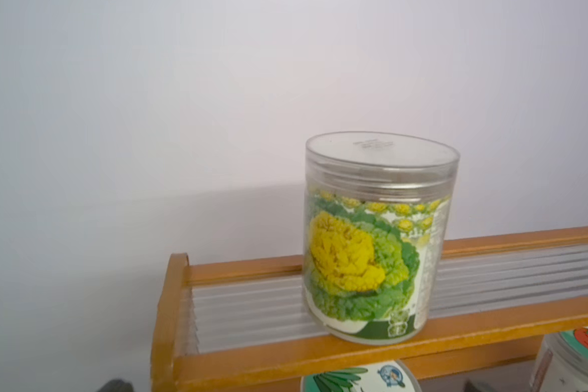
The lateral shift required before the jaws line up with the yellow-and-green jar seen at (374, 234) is 3.9 centimetres to the right.
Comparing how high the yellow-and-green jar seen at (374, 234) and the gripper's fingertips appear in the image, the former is higher.
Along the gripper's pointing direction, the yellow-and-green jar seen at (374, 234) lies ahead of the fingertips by 7.6 centimetres.
